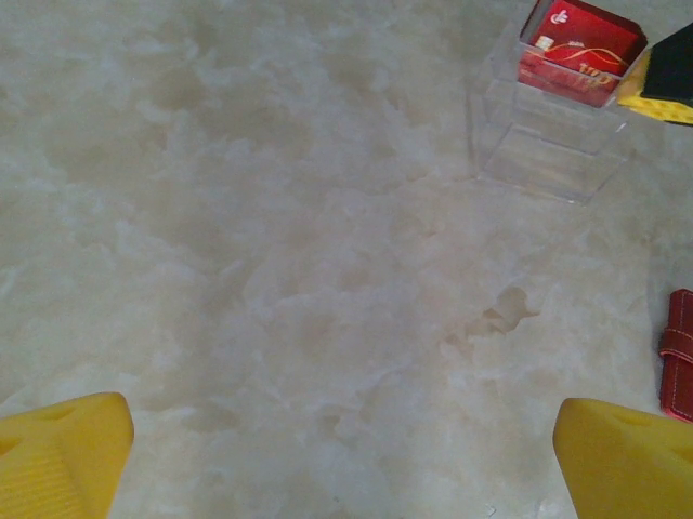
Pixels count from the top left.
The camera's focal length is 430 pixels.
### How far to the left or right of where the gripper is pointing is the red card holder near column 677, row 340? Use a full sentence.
The lateral move that lines the hand up with the red card holder near column 677, row 340 is 246 mm right.

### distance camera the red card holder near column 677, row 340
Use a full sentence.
Along the camera's viewing axis, the red card holder near column 677, row 340 is 310 mm out.

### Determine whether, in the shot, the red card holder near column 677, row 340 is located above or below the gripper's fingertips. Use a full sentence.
In the shot, the red card holder near column 677, row 340 is above the gripper's fingertips.

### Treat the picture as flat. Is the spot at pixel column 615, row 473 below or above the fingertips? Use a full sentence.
In the picture, the spot at pixel column 615, row 473 is below the fingertips.

